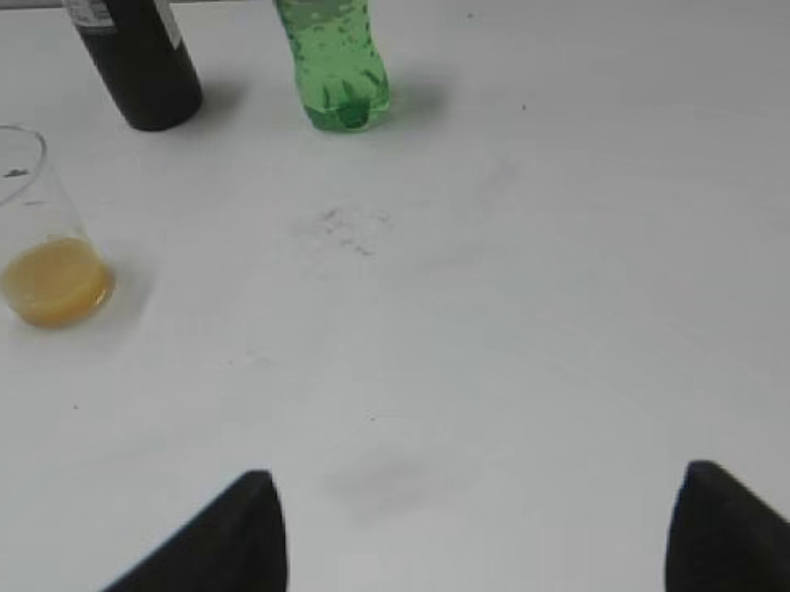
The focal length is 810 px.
How far ahead of the fingertips is the cup @ column 18, row 230, measured along the gripper's pointing direction?
Answer:
309mm
From the wrist camera view, is the cup @ column 18, row 230 on the gripper's left side?
Answer:
yes
